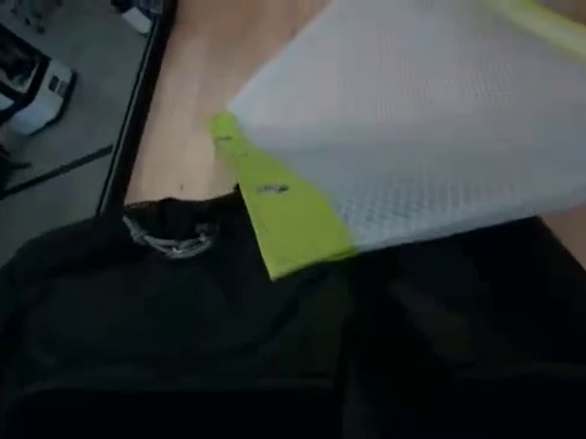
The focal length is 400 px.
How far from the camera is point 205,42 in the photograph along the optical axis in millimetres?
500

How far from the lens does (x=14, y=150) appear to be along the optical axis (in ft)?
11.102

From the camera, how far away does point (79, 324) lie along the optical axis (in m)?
0.287

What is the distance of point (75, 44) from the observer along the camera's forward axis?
3.634 metres

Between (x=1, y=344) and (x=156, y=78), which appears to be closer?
(x=1, y=344)

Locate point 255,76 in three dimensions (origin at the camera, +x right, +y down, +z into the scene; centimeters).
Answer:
(-3.7, -14.6, 40.8)

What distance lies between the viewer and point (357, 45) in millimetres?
347

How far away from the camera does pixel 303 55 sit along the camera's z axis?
382mm

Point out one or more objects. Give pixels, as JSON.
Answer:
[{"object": "pouch", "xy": [463, 122]}]

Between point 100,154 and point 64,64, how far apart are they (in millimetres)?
1576

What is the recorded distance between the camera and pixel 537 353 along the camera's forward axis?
6.62 inches

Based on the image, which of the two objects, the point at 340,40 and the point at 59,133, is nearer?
the point at 340,40

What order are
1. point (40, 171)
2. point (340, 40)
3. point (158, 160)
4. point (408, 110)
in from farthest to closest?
point (40, 171)
point (158, 160)
point (340, 40)
point (408, 110)

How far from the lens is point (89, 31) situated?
3.574m

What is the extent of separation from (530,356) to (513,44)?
20.9 cm

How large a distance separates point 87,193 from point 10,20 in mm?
2666

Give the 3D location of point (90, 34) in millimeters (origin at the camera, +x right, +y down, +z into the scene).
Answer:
(-1739, -1598, 3528)

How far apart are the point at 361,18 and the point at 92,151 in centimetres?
262.5
